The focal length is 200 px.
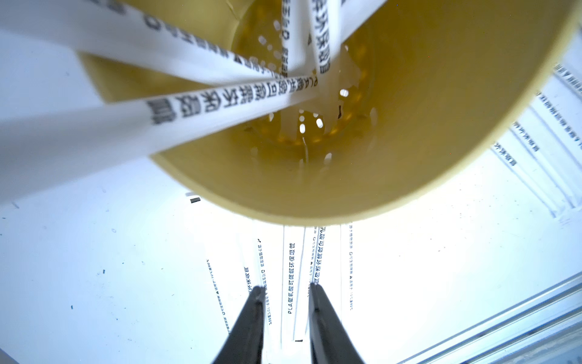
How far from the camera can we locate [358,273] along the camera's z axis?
0.776 feet

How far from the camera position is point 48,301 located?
0.266 meters

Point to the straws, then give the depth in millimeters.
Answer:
(227, 98), 62 millimeters

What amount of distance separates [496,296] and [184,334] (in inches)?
15.19

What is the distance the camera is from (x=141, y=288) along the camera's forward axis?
0.254 metres

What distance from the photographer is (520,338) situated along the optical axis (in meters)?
0.249

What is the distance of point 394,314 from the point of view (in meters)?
0.248

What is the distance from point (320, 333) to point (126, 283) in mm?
289

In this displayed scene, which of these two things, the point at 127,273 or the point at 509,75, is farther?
the point at 127,273

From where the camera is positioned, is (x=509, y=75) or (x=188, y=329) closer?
(x=509, y=75)

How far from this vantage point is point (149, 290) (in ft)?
0.836

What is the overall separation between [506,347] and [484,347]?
26mm

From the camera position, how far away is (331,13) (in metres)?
0.075

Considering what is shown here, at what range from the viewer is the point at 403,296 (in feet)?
0.792

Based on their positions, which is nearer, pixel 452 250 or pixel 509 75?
pixel 509 75

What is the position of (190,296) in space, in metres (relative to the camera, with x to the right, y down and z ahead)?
(-0.120, 0.139, 0.255)

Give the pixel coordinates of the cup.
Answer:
[314,205]

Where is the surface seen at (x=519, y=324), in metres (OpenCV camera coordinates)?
(0.278, 0.164, 0.244)

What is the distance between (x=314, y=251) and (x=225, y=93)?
0.667ft
